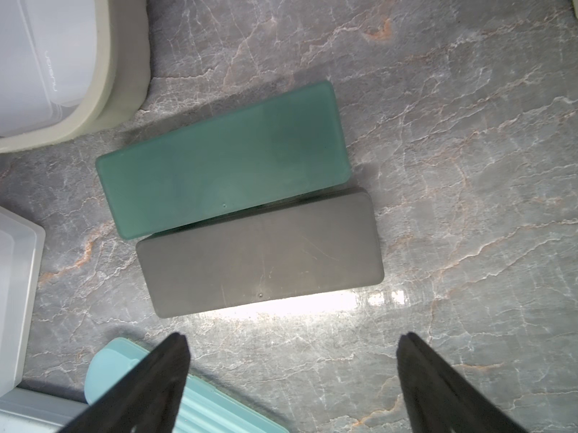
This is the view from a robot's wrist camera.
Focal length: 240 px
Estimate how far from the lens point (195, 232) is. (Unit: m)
0.189 m
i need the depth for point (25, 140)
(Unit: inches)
6.1 in
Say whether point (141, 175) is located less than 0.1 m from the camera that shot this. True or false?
False
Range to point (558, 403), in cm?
20.6 cm
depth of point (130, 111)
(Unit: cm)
19.0 cm
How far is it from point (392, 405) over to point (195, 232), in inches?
9.0 in
